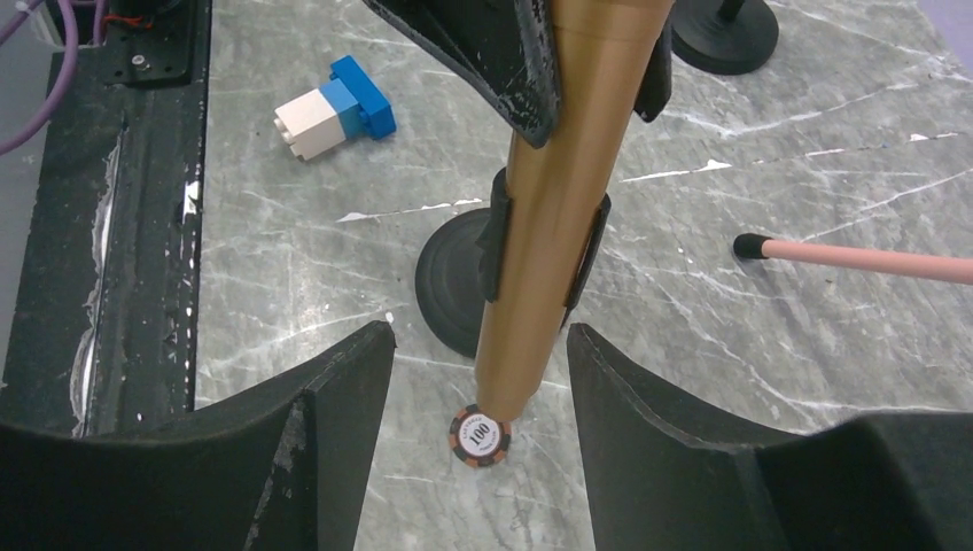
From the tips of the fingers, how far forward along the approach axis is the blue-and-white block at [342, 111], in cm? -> 26.4 cm
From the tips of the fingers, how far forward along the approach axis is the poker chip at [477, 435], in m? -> 0.047 m
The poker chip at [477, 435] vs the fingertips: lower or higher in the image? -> Lower
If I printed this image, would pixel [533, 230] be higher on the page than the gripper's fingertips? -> Yes
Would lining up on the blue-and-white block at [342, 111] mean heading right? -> No
